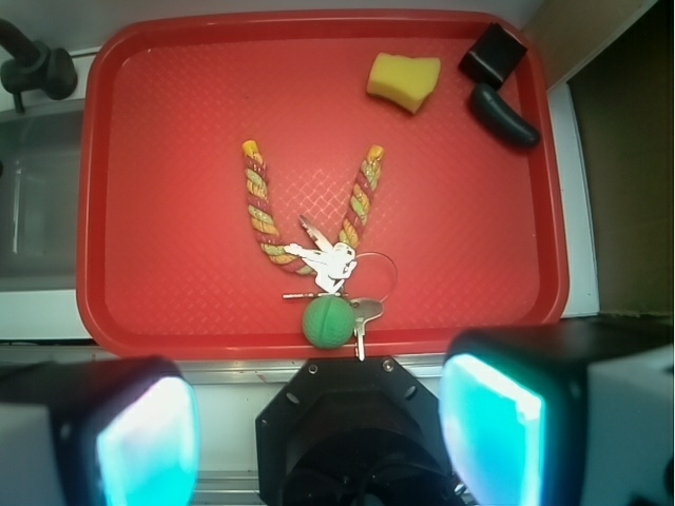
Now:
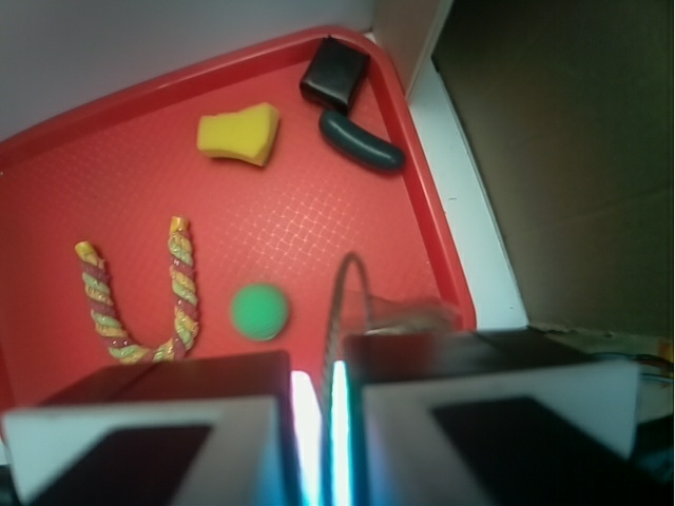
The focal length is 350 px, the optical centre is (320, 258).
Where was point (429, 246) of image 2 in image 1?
[538, 220]
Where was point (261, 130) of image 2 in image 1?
[430, 80]
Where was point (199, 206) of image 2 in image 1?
[350, 133]
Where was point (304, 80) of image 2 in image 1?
[470, 52]
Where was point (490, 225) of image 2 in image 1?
[585, 218]
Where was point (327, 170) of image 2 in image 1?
[466, 133]
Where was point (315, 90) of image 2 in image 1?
[478, 63]
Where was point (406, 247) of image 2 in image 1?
[518, 216]
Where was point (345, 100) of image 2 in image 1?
[501, 79]
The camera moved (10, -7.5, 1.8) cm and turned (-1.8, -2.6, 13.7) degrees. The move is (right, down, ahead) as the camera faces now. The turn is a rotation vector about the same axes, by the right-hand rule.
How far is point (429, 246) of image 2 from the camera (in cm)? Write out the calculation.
In image 1: (538, 220)
Lens distortion: too large to triangulate
Estimated depth ≈ 25.3 cm
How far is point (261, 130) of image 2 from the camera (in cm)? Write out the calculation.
In image 1: (430, 80)
Lens distortion: small
Without the rotation = (430, 80) rotated by (1.8, 2.6, -13.7) degrees = (401, 40)
Parallax in x = 401 - 261 = 140 px
Pixels from centre = 401 - 320 = 81 px
Depth = (focal length · move right - pixels from centre · move ahead) / parallax = (350 · 10 - 81 · 1.8) / 140 = (3500 - 145.8) / 140 = 3354.2 / 140 = 24.0 cm
